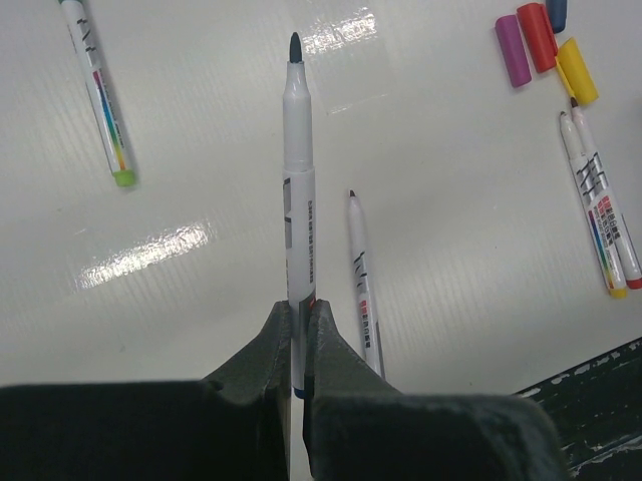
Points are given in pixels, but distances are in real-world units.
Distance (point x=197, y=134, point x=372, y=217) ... 4.5 inches
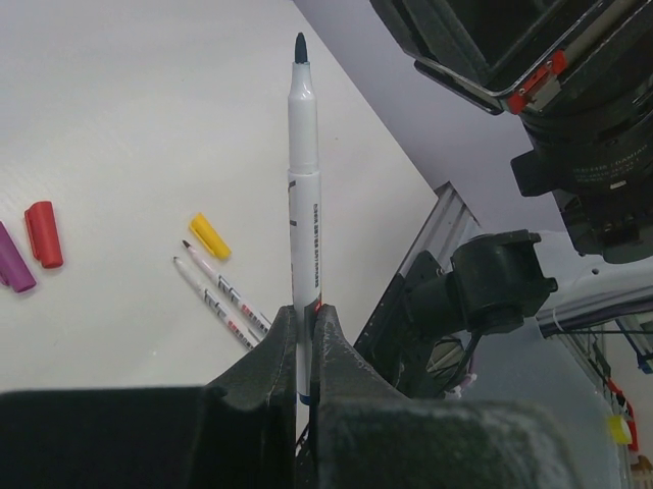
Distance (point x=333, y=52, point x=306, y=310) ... 23.3 inches
